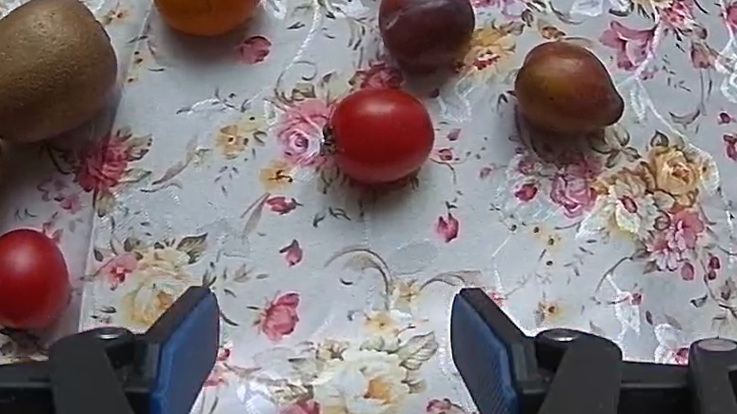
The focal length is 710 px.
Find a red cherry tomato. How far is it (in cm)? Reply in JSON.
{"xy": [378, 128], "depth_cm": 23.5}
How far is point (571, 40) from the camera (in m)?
0.277
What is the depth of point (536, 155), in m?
0.259
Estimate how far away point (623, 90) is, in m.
0.270
